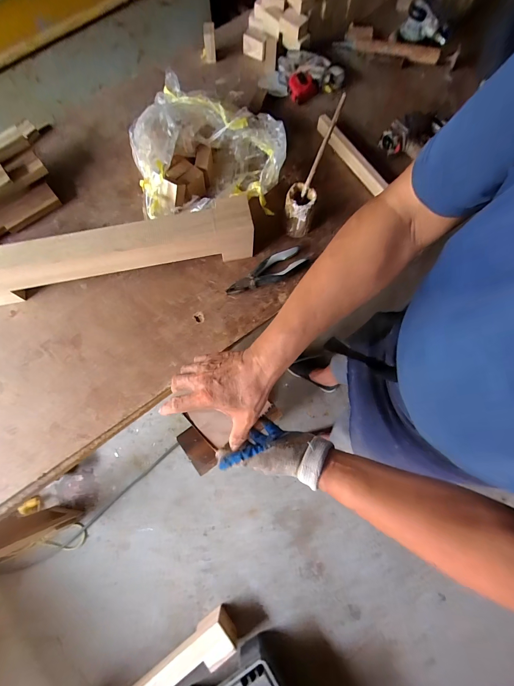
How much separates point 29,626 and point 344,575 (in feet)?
4.169

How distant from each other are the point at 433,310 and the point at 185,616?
1.372 meters

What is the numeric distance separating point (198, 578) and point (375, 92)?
1680 millimetres

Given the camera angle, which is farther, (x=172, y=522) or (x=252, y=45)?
(x=172, y=522)

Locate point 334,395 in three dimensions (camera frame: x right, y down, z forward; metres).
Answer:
(0.324, 0.245, 1.280)

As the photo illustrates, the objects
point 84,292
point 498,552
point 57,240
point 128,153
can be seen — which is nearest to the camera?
point 498,552

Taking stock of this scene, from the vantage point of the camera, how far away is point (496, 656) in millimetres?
1024

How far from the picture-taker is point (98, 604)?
1.018 meters

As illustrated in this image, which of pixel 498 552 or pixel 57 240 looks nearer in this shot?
pixel 498 552

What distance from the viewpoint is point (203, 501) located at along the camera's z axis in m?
1.156

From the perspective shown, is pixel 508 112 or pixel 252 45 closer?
pixel 508 112

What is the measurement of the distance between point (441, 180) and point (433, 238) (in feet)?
0.247

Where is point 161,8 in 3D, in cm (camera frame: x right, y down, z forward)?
(-38.9, -127.7, 121.1)

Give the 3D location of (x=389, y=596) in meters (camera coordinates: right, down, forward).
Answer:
(0.496, 0.983, 1.073)

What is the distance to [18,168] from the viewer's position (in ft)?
2.120

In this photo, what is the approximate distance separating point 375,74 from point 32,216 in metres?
0.922

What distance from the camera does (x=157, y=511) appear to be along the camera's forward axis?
1.125 meters

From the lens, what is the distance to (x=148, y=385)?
0.594 meters

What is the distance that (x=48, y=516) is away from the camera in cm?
96.5

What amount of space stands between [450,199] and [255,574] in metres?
1.337

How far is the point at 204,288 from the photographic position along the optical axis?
2.205ft

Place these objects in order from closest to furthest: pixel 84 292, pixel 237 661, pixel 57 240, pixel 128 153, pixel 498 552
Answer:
pixel 498 552 → pixel 57 240 → pixel 84 292 → pixel 128 153 → pixel 237 661

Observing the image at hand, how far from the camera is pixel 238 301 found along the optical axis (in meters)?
0.662
